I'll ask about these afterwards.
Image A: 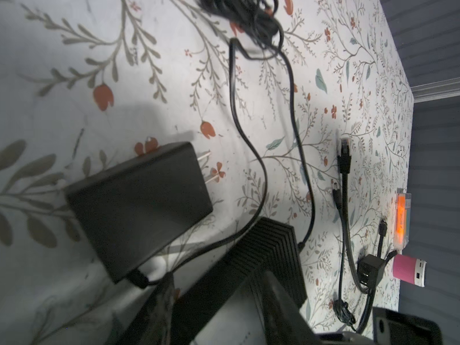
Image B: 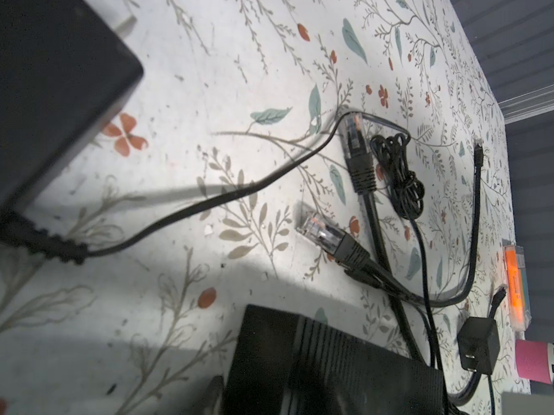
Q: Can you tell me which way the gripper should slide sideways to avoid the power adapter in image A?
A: right
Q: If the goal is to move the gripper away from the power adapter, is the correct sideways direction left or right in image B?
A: left
